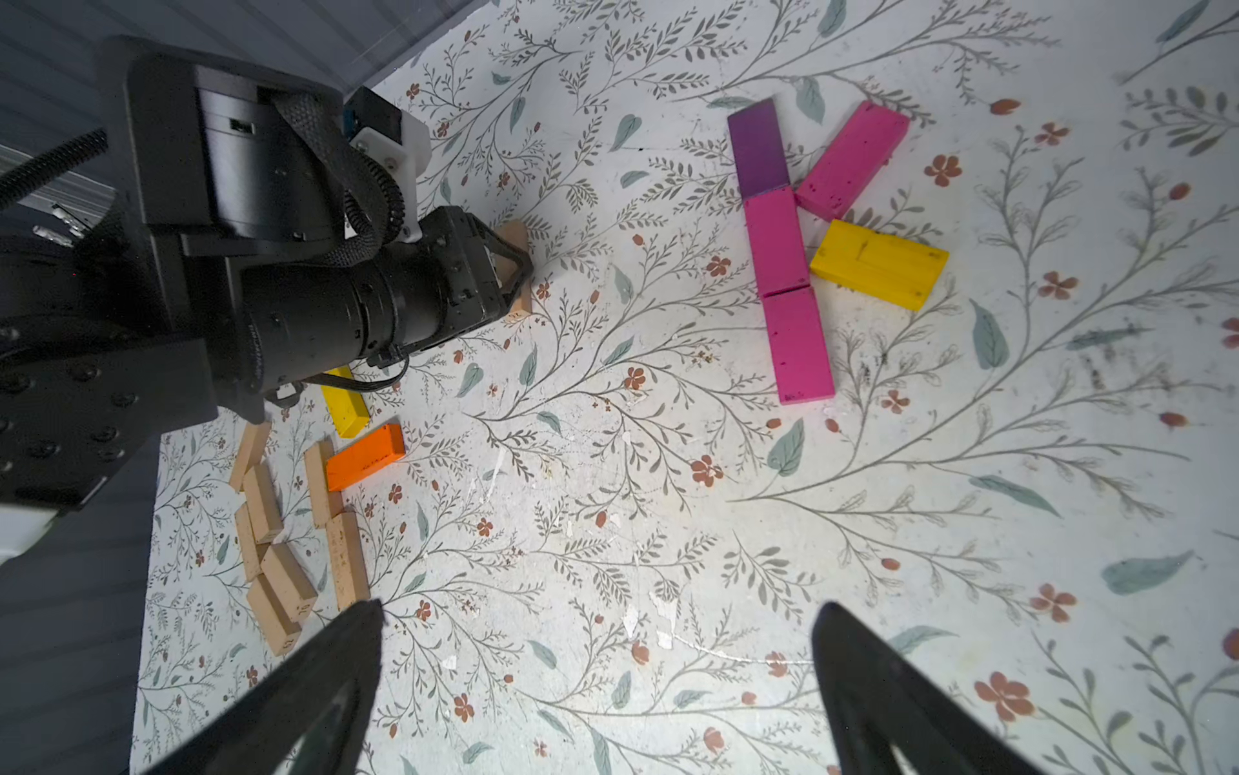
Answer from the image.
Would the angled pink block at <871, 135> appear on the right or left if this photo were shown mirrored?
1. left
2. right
1
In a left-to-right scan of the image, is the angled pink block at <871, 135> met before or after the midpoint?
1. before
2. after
2
